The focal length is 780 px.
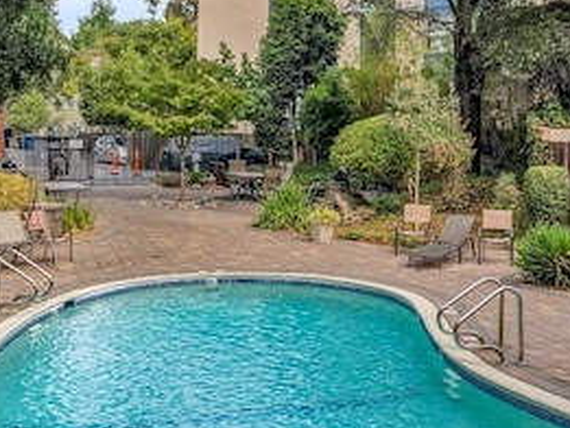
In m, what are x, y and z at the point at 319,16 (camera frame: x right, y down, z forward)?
(1.11, -6.27, 24.29)

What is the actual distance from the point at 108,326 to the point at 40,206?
13.6 ft

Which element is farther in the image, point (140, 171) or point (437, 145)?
point (140, 171)

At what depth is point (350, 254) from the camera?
45.6 ft

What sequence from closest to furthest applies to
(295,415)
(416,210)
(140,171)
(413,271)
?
(295,415), (413,271), (416,210), (140,171)

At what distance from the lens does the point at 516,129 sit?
19108mm

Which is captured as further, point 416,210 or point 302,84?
point 302,84

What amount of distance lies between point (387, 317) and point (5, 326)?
452cm

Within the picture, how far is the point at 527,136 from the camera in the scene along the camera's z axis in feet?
60.1

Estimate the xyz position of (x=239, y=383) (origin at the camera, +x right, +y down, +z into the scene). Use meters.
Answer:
(-0.44, 1.57, 7.62)

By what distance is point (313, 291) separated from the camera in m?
11.4

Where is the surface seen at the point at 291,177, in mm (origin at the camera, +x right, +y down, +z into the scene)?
(177, -1034, 21928)

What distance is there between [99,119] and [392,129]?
10626 mm

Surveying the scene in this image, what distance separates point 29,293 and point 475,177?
447 inches

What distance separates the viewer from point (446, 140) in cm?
1632

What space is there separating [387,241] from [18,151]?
2001 cm

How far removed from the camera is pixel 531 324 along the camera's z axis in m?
8.80

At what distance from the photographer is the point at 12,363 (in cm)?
786

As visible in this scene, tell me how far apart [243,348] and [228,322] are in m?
1.09

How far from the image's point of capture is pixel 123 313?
395 inches

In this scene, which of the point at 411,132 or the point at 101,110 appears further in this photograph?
the point at 101,110

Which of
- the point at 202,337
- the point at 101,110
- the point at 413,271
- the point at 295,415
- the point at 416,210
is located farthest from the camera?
the point at 101,110

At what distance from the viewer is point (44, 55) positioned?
1702 centimetres
